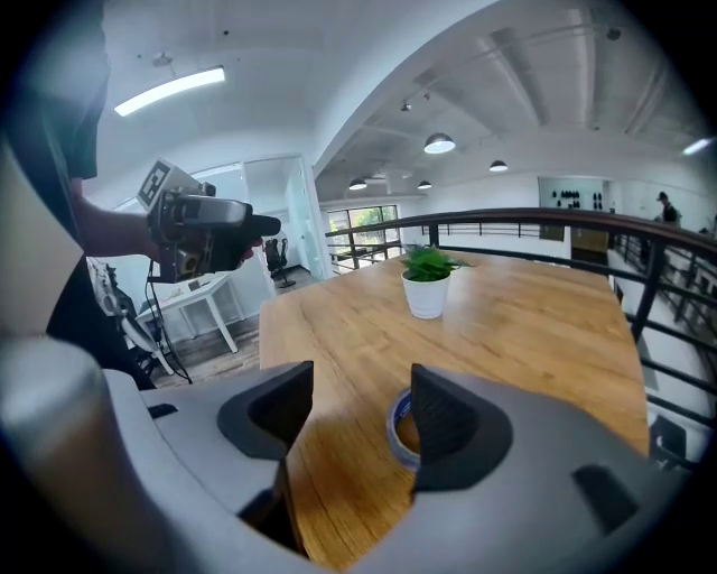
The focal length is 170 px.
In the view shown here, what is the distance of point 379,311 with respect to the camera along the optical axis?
44.3cm

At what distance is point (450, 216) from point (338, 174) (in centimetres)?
556.1

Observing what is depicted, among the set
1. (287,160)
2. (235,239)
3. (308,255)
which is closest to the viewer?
(235,239)

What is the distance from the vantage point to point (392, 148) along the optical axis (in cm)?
443.6

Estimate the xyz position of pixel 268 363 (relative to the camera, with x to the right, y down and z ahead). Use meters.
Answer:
(-0.193, 0.165, 0.307)

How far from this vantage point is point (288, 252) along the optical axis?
5216 millimetres

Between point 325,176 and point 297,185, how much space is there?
258.9 centimetres

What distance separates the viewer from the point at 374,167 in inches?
203.42

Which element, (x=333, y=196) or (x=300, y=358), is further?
(x=333, y=196)

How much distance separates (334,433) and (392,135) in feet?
18.083

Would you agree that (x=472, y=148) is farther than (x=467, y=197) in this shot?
No

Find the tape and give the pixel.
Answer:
[398, 432]

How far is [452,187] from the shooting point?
18.057 feet

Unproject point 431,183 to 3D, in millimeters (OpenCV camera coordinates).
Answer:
(2761, -3969, 5798)

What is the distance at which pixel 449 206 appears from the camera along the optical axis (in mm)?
5915

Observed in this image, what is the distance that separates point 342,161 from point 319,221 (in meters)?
3.571

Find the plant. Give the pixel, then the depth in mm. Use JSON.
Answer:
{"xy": [428, 281], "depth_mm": 345}

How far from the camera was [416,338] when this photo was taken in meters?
0.317

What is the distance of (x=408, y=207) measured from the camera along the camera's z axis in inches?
266.32
